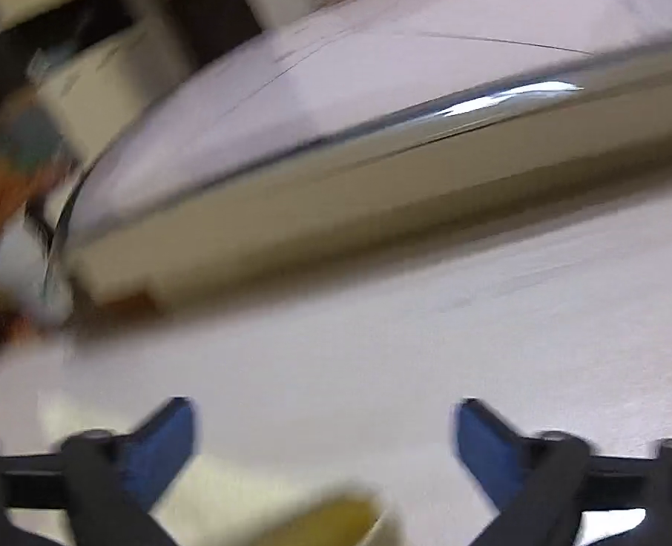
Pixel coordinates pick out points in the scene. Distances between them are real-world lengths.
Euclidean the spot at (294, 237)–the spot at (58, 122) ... 236.7 cm
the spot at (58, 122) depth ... 231.1 cm
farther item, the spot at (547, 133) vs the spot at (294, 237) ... the spot at (294, 237)
